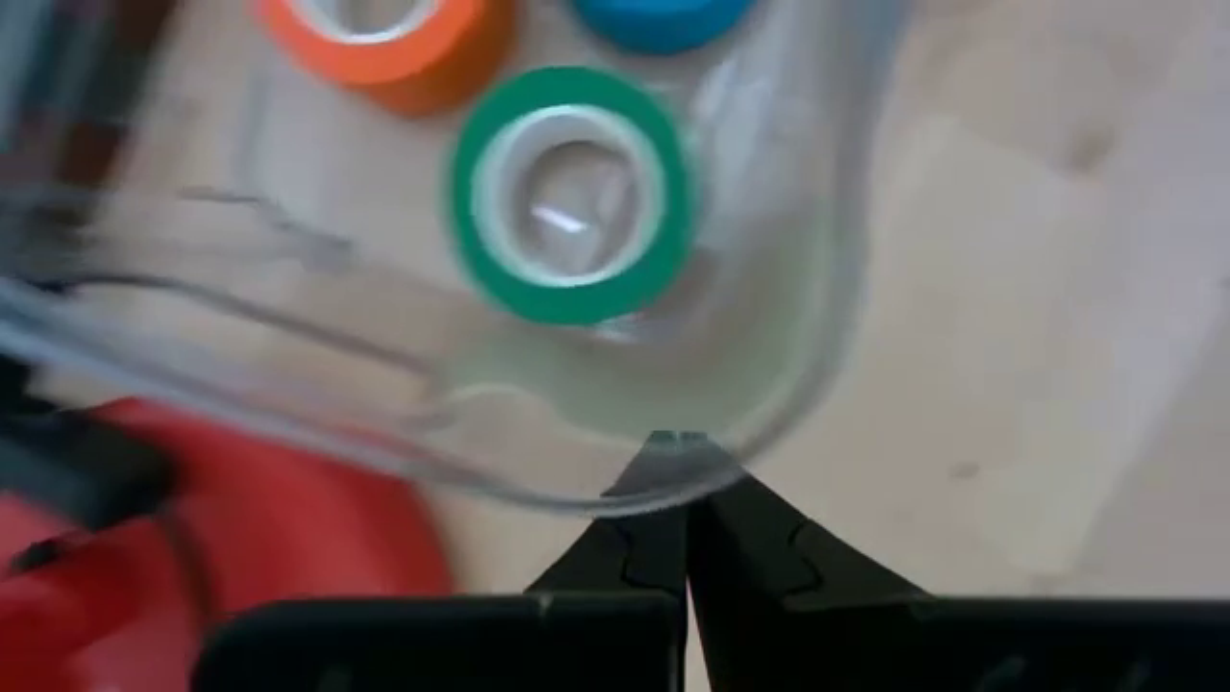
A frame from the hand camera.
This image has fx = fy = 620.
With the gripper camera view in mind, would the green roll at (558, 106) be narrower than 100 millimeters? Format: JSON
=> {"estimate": true}
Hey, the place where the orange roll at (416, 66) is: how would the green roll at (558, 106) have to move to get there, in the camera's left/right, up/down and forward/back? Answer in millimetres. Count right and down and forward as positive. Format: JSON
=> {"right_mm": -34, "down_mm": -11, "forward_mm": 3}
